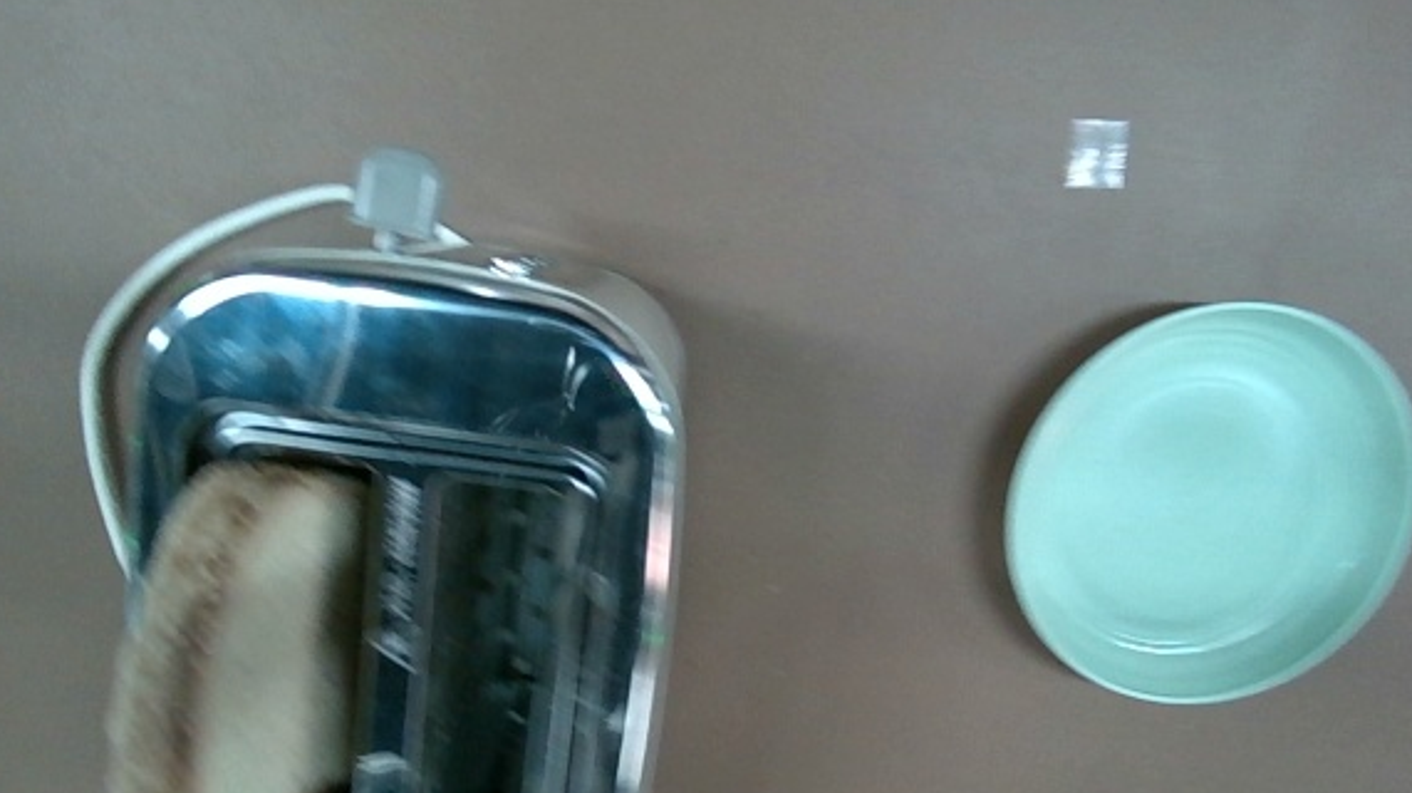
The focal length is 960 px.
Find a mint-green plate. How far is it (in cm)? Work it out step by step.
Pixel: (1217, 501)
Opposite edges: (1215, 306), (1215, 700)
Apparent size = 700 - 306 = 394 px
True size ≈ 19.9 cm
Distance from the camera = focal length · true size / apparent size = 960 · 19.9 / 394 = 48.5 cm
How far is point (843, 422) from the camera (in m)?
0.456
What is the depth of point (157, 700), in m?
0.221
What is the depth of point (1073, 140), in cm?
42.8
